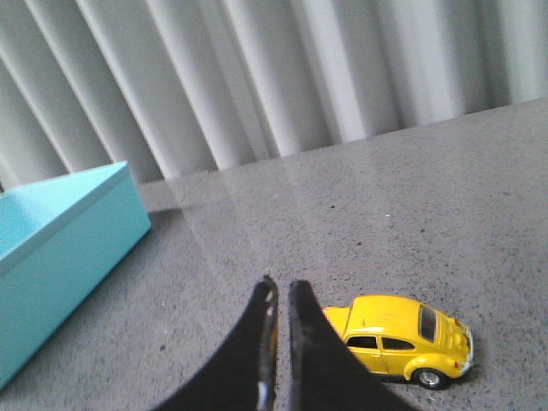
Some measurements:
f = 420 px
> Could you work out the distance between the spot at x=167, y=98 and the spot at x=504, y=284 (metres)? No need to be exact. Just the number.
0.61
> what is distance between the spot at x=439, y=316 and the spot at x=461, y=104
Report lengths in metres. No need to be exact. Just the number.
0.45
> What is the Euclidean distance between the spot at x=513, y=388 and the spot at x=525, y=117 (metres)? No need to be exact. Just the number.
0.40
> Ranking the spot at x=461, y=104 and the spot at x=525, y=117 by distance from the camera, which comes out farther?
spot at x=461, y=104
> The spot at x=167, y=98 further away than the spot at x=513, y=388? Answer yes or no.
Yes
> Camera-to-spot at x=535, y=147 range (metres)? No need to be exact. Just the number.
0.46
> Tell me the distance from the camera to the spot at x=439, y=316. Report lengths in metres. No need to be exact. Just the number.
0.26
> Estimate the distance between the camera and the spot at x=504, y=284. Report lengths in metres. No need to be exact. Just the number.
0.30
